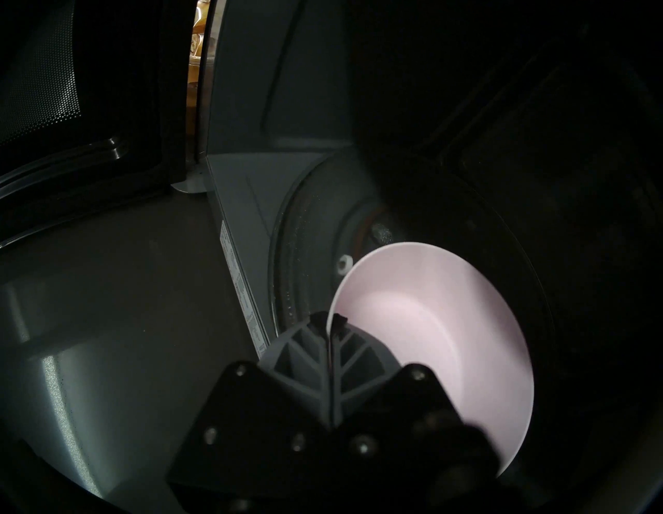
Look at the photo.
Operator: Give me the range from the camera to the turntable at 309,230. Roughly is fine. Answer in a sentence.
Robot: The camera is separated from the turntable at 309,230 by 18cm.
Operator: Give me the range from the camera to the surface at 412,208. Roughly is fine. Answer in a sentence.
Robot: The camera is separated from the surface at 412,208 by 25cm.
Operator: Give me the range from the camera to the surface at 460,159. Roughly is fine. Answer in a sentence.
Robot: The camera is separated from the surface at 460,159 by 35cm.
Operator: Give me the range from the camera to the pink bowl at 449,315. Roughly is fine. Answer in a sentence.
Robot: The camera is separated from the pink bowl at 449,315 by 17cm.
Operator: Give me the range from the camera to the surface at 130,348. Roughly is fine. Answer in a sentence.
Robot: The camera is separated from the surface at 130,348 by 15cm.
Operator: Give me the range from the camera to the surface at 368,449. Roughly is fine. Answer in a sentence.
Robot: The camera is separated from the surface at 368,449 by 5cm.
